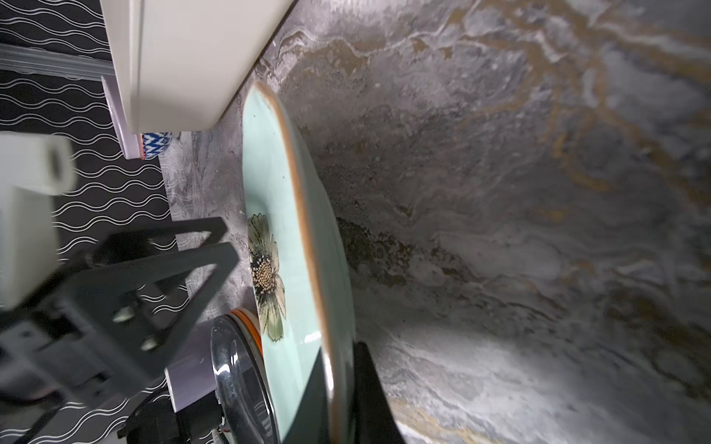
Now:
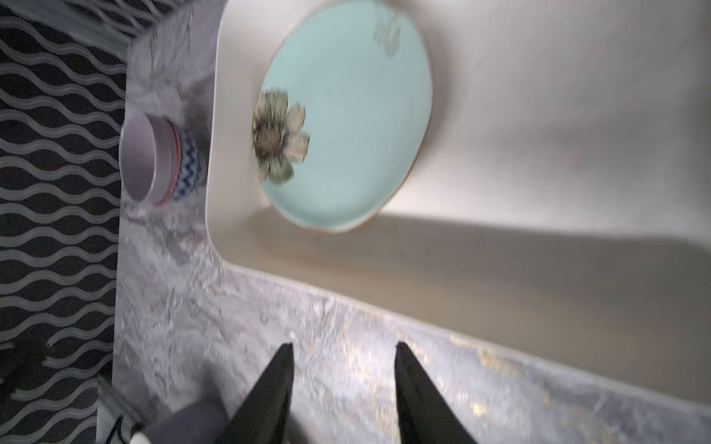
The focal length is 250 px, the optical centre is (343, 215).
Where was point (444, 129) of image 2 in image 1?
out of view
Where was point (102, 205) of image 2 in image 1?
[160, 205]
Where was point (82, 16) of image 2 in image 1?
[105, 62]
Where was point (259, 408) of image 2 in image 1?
on the gripper
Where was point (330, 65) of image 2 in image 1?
out of view
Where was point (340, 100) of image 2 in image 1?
out of view
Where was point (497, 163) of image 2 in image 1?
out of view
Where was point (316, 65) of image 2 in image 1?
out of view
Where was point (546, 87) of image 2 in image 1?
out of view
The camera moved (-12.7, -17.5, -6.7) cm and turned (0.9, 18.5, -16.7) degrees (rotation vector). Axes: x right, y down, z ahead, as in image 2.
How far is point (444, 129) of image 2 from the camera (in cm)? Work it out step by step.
In image 1: out of view, so can't triangulate
Depth ≈ 20.8 cm
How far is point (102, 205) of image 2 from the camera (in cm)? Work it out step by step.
In image 1: (160, 205)
Lens distortion: small
Corrected for the turn = (160, 205) rotated by (-0.9, -18.5, 16.7) degrees = (9, 119)
Disparity in x = 9 - 102 = -93 px
Pixels from centre = 9 - 343 = -334 px
Depth = (focal length * move right - pixels from centre * move ahead) / disparity = (250 * (-12.7) - (-334) * (-6.7)) / (-93) = (-3175 - 2237.8) / (-93) = -5412.8 / (-93) = 58.2 cm
